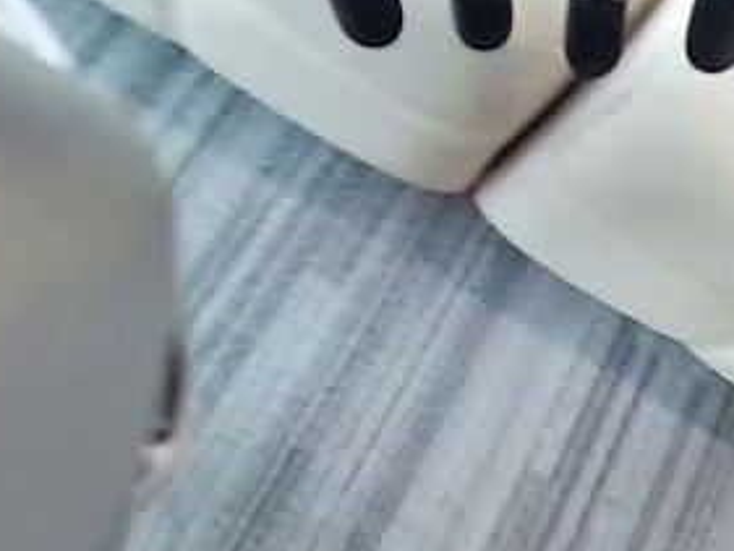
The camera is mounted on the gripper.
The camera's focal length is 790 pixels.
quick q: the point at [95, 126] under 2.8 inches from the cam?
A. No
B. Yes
A.
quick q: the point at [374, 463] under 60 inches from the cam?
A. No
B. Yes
B.
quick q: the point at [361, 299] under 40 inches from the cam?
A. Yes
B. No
A.
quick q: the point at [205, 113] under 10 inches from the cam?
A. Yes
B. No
B.
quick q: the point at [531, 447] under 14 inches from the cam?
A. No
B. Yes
A.
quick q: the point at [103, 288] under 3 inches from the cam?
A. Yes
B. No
B.
